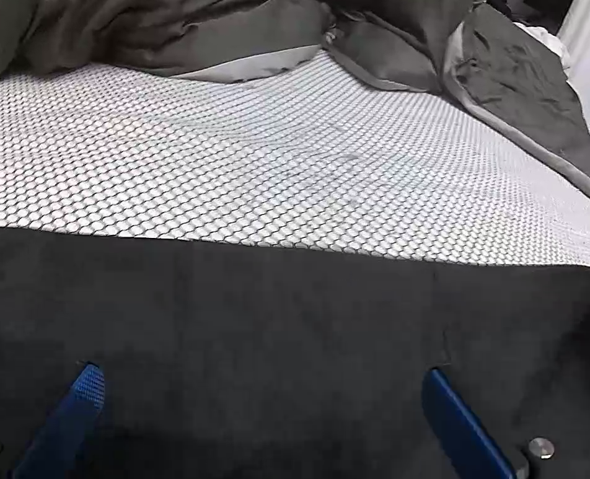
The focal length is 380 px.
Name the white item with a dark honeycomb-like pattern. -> a patterned sheet or fabric
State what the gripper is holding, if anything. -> The gripper's fingers are apart and not holding anything.
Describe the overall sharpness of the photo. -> slightly soft and grainy
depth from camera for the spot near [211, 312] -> About 0.186 metres
